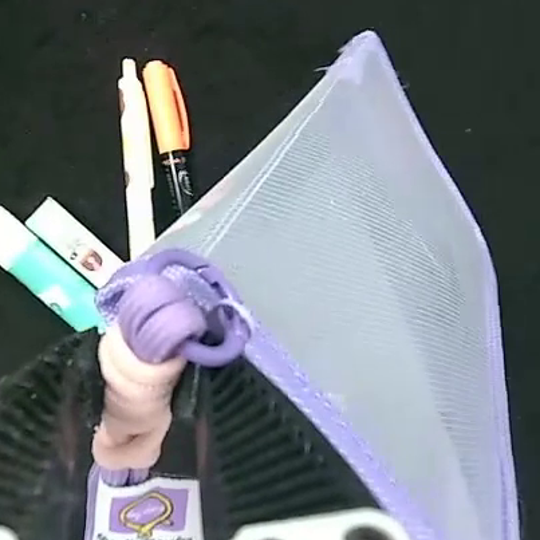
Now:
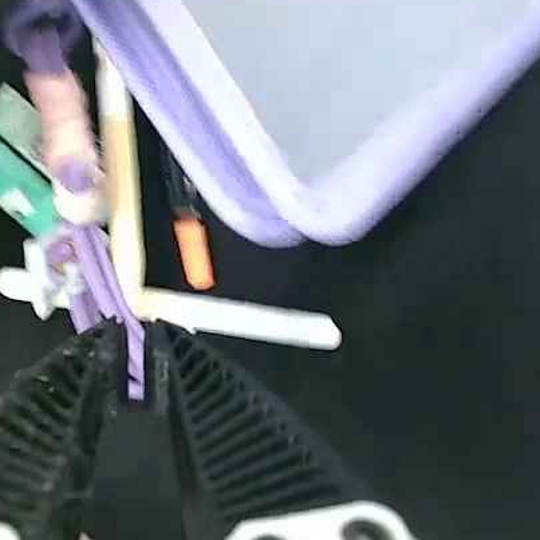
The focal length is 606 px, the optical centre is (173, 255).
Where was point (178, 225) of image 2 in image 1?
hidden
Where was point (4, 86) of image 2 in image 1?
[50, 200]
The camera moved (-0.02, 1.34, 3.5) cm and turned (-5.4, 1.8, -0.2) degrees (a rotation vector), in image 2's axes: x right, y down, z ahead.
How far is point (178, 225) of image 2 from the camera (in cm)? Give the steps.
Same point in image 1: hidden, so can't triangulate
Depth by eye ≈ 25.1 cm
